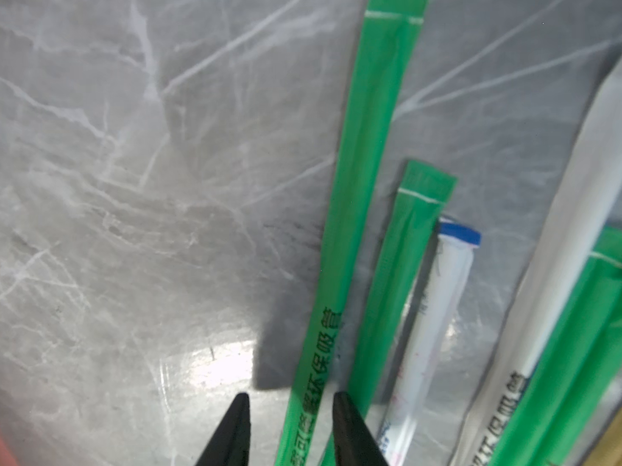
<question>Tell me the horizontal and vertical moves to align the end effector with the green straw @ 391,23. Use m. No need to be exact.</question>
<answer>0.02 to the right, 0.10 up</answer>
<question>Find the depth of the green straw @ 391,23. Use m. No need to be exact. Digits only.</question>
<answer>0.07</answer>
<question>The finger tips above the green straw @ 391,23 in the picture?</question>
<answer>no</answer>
